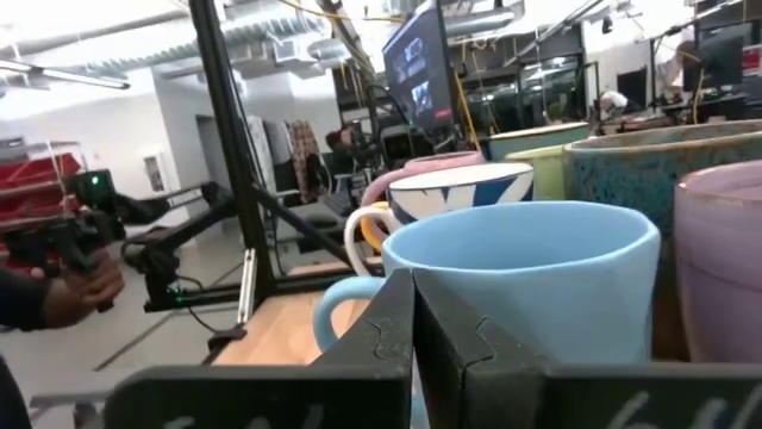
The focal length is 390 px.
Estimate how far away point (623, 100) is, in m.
4.939
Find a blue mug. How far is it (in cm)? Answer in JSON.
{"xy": [538, 249], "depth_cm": 15.7}
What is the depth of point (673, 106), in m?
4.427
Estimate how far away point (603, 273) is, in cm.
9.7
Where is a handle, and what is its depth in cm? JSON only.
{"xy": [355, 287], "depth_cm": 13.7}
